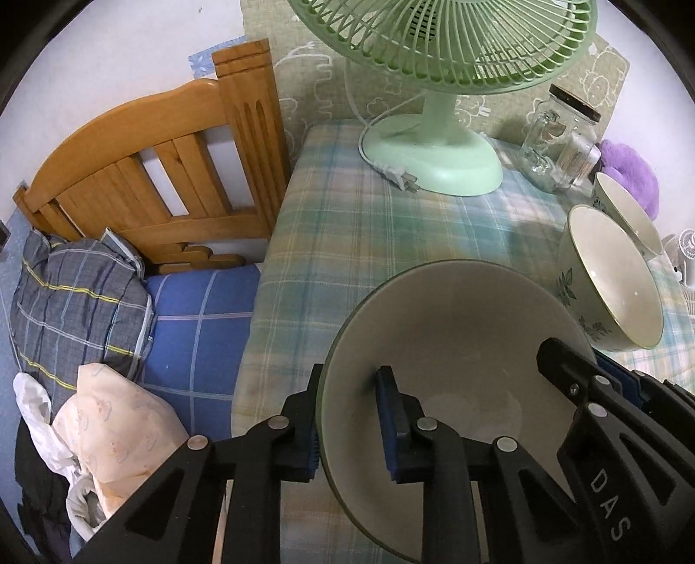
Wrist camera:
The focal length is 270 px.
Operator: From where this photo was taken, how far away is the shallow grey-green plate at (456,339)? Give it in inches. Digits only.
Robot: 5.0
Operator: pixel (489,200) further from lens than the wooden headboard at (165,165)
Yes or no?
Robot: No.
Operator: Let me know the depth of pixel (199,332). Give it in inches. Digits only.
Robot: 18.7
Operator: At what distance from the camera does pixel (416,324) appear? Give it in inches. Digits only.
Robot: 4.8
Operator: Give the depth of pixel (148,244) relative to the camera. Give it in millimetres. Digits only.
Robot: 532
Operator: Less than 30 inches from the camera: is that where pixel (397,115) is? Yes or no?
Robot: Yes.
